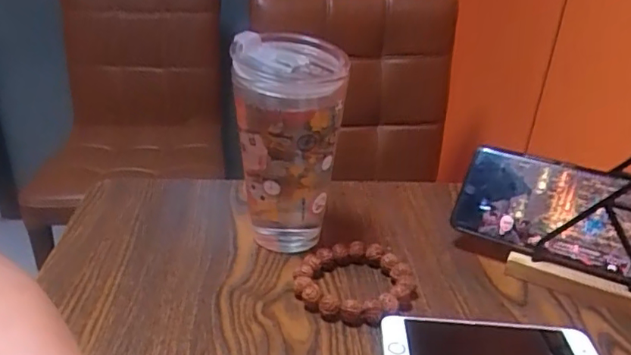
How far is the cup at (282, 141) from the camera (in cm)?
43.2
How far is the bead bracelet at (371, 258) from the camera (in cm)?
41.1
